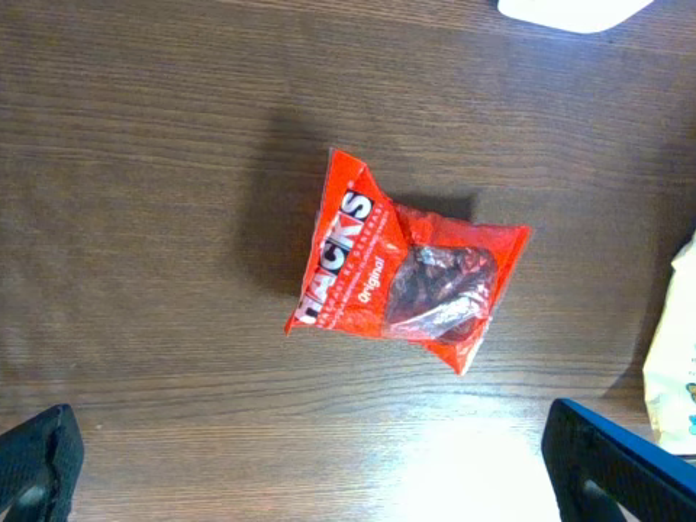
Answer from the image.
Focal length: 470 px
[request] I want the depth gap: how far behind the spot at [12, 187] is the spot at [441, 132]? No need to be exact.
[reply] About 0.06 m.
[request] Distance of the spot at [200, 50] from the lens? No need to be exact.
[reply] About 0.29 m.
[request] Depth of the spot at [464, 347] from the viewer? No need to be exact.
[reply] About 0.33 m.
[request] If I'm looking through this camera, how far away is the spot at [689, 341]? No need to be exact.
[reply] About 0.39 m.
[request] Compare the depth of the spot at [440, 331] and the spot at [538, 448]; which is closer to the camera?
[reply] The spot at [440, 331].
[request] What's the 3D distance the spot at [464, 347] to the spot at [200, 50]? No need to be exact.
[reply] About 0.26 m.
